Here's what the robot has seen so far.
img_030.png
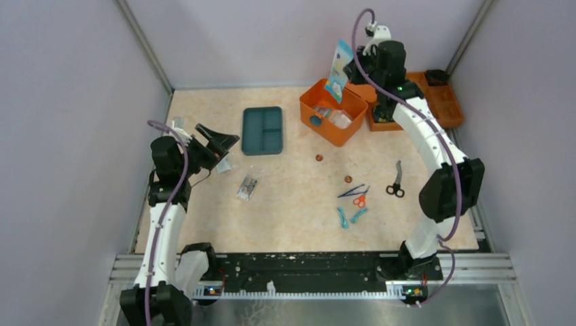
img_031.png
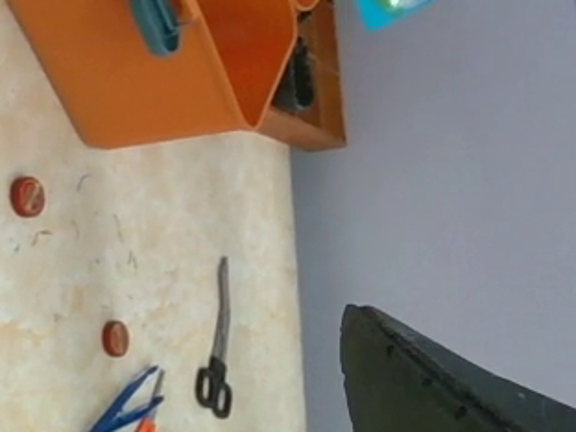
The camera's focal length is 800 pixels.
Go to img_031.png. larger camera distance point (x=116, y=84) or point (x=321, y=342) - Point (x=321, y=342)
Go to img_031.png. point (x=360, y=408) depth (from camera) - 14.2cm
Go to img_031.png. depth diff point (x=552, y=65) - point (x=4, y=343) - 48.3cm
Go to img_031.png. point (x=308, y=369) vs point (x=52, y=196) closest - Point (x=52, y=196)
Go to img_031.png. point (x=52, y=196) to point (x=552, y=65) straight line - 62.2cm
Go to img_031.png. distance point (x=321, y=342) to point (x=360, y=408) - 83.4cm
